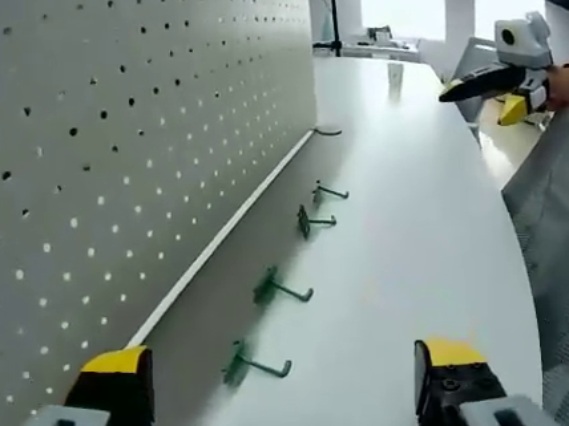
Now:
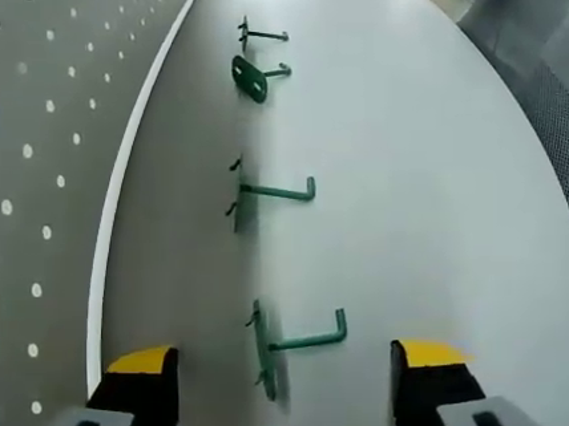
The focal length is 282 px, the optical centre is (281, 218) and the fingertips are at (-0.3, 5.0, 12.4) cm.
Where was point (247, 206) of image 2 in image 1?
[268, 294]
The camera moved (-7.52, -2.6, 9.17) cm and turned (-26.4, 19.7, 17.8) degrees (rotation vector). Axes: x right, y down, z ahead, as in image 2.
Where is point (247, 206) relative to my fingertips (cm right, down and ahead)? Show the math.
Match in image 1: (268, 294)
Lens distortion: small
Corrected for the turn = (268, 294) rotated by (26.4, -19.7, -17.8) degrees = (171, 179)
Shift in x = 171 - 247 = -76 px
Pixels from centre = 171 - 281 = -110 px
Depth = (focal length · move right - pixels from centre · move ahead) / shift = (282 · (-7.52) - (-110) · 9.17) / (-76) = (-2120.64 - (-1008.7)) / (-76) = -1111.94 / (-76) = 14.6 cm
Right of the camera = (x - centre x) · depth / focal length = (247 - 281) · 14.6 / 282 = -1.8 cm
Down from the camera = (y - centre y) · depth / focal length = (206 - 218) · 14.6 / 282 = -0.6 cm
Offset = (right, down, depth) - fingertips = (-1.8, -0.6, 14.6) - (-0.3, 5.0, 12.4) = (-1.5, -5.6, 2.2) cm
Would closing now pinch that exact spot? no
